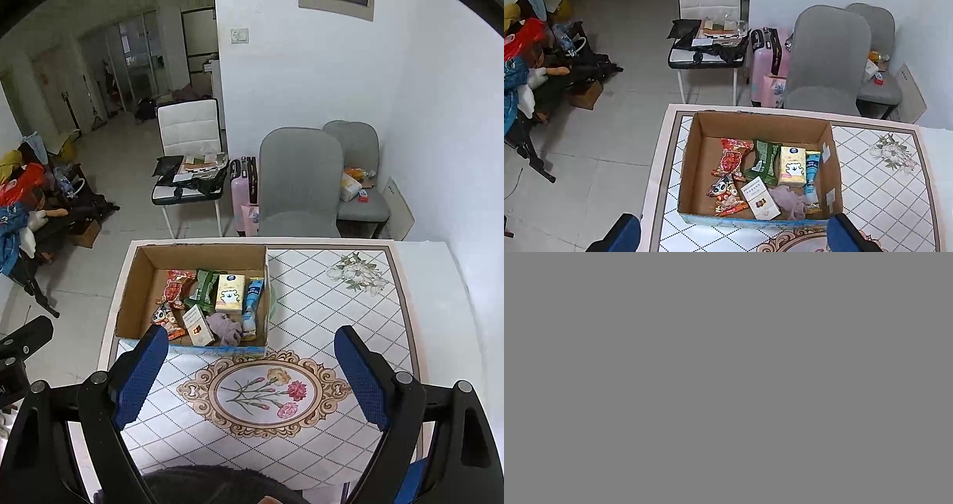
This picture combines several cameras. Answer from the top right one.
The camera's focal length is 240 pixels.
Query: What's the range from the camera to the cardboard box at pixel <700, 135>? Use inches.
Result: Looking through the camera, the cardboard box at pixel <700, 135> is about 24.1 in away.
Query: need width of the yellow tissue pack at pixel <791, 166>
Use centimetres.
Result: For the yellow tissue pack at pixel <791, 166>, the width is 6.4 cm.
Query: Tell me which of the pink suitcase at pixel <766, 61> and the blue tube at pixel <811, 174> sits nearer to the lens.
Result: Of the blue tube at pixel <811, 174> and the pink suitcase at pixel <766, 61>, the one nearer the lens is the blue tube.
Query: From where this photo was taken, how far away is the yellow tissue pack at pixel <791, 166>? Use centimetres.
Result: The yellow tissue pack at pixel <791, 166> is at a depth of 54.5 cm.
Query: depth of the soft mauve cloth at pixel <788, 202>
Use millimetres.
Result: The camera is separated from the soft mauve cloth at pixel <788, 202> by 506 mm.
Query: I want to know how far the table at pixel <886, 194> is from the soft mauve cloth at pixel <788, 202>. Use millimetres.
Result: Measured point to point, the table at pixel <886, 194> and the soft mauve cloth at pixel <788, 202> are 313 mm apart.
